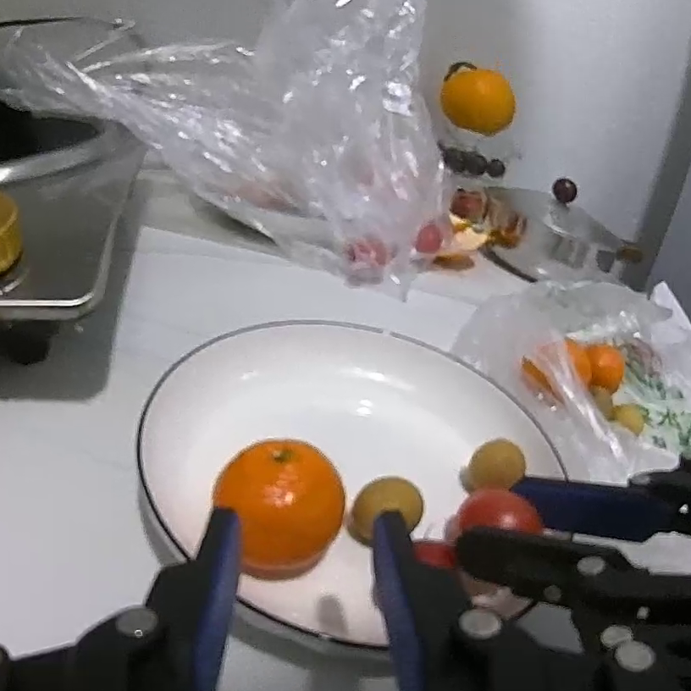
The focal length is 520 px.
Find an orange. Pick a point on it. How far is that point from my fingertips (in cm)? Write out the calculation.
Where the fingertips would meet: at (301, 531), depth ≈ 13.1 cm
Orange: at (279, 506), depth ≈ 15.3 cm
Forward = object depth − fingertip depth = 15.3 − 13.1 = 2.2 cm
Right of the fingertips ≈ -0.7 cm
Down from the fingertips ≈ -0.2 cm
Distance = √(forward² + right² + down²) = √(2.2² + (-0.7)² + (-0.2)²) = 2.3 cm
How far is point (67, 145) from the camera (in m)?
0.283
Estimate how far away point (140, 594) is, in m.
0.162
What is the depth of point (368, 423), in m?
0.249
